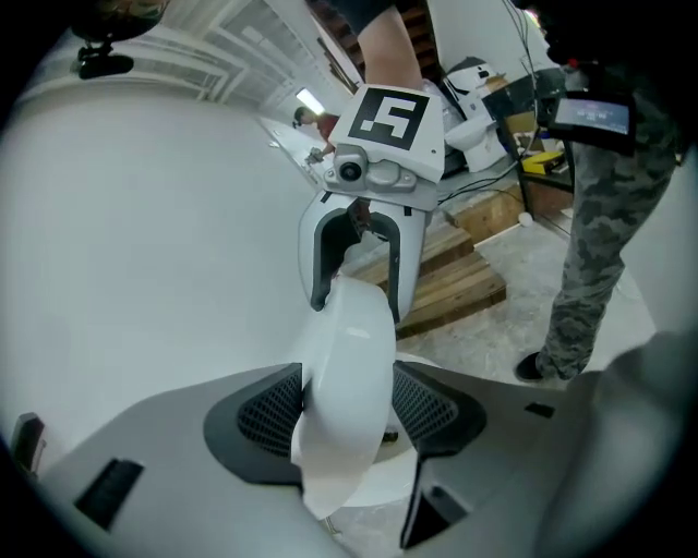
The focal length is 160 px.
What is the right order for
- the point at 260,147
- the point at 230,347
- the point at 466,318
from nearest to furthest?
the point at 230,347 → the point at 466,318 → the point at 260,147

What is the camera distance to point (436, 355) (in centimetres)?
75.0

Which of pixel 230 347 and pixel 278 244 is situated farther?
pixel 278 244

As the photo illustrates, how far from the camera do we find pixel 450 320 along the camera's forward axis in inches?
32.02

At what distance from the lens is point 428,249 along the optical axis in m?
1.082

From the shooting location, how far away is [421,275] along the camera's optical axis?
1.076 metres

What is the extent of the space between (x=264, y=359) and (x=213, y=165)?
1246mm

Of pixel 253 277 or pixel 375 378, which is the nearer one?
pixel 375 378

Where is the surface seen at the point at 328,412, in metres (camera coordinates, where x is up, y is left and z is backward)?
(-0.073, 0.011, -0.076)

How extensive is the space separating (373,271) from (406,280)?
4.056ft

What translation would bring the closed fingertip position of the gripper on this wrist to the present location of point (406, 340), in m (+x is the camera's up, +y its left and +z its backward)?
(-0.305, -0.334, -0.825)

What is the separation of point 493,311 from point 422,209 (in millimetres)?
935

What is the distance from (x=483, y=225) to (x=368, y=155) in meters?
1.326

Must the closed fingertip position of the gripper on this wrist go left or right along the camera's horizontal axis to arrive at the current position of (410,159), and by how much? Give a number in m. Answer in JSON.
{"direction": "right", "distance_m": 0.034}

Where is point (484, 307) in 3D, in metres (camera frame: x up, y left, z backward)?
(-0.141, -0.721, -0.729)

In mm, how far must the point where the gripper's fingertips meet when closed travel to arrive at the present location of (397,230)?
96

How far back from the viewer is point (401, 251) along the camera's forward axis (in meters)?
0.113

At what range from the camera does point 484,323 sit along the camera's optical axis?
0.690 m

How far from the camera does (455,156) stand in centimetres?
137.7

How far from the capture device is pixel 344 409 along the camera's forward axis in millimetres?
77

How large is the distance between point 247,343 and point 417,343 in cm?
87.3

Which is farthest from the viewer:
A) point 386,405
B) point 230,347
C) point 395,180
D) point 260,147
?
point 260,147

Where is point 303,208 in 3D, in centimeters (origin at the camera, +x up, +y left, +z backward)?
(71.6, 45.0, -150.6)

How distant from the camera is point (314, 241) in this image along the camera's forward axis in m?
0.130

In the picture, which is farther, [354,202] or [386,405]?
[354,202]

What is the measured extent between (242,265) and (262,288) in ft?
0.514

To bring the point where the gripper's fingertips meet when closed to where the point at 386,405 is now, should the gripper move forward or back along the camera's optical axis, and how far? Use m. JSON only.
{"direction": "back", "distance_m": 0.029}
